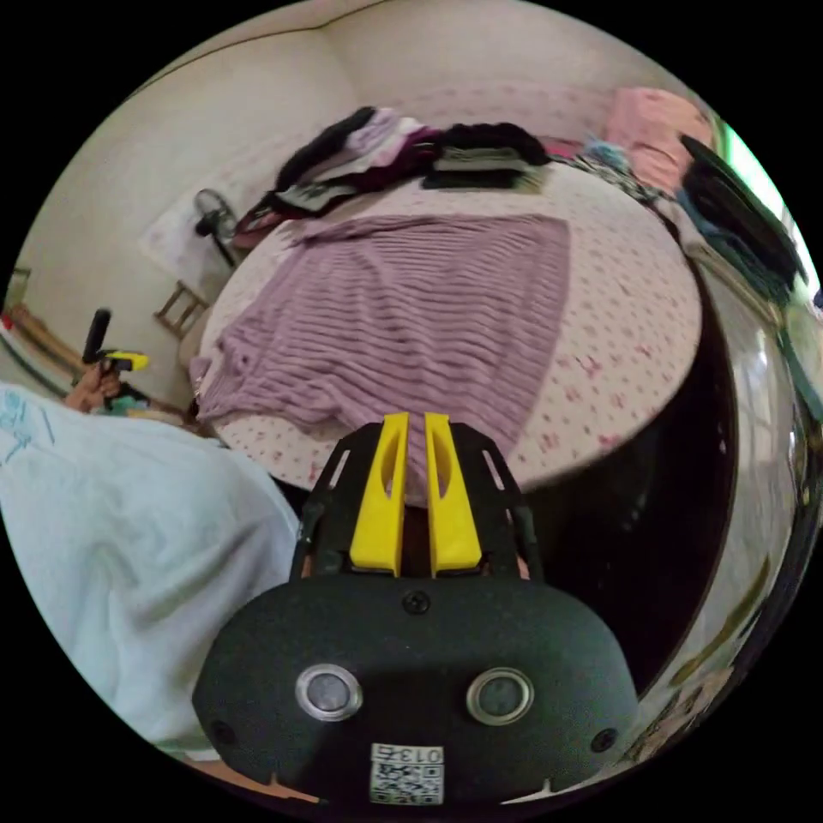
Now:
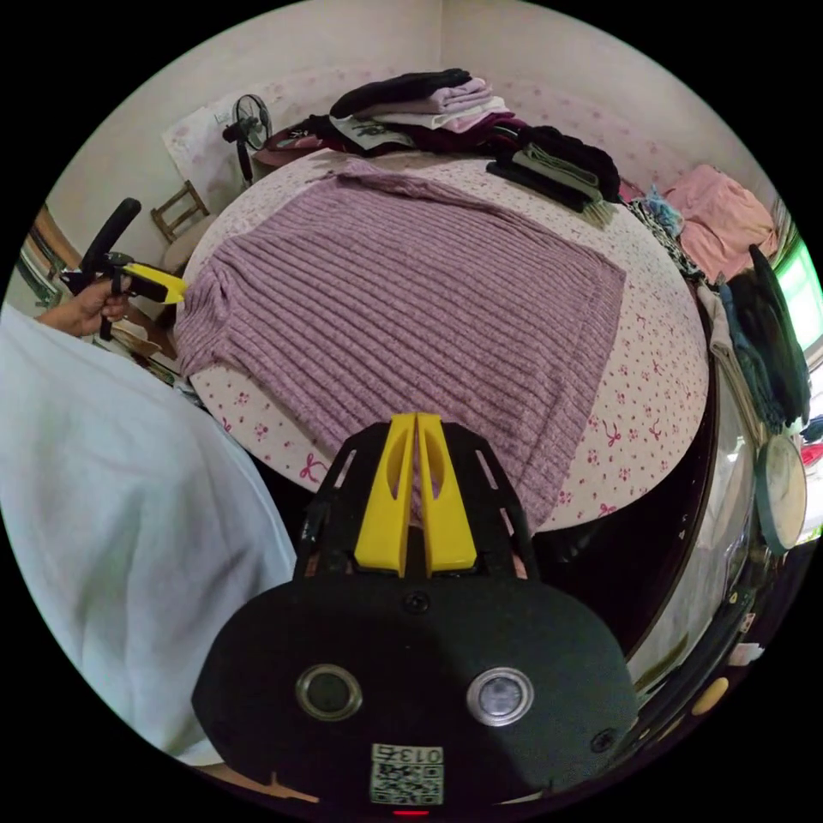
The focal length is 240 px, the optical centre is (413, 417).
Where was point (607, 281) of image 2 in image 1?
[550, 234]
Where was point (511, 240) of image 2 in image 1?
[451, 238]
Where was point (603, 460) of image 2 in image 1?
[586, 394]
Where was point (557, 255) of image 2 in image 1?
[495, 233]
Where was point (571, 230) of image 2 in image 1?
[507, 206]
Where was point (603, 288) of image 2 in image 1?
[546, 242]
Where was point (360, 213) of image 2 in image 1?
[326, 263]
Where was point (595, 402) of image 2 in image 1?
[559, 342]
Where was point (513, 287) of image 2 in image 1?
[455, 276]
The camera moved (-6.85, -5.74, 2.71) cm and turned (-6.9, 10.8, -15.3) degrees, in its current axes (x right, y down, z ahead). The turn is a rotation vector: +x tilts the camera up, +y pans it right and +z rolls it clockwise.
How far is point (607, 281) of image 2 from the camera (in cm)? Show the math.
In image 1: (550, 234)
Lens distortion: too large to triangulate
Depth by eye ~ 29.8 cm
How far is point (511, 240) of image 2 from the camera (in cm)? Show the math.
In image 1: (451, 238)
Lens distortion: too large to triangulate
Depth by eye ~ 30.5 cm
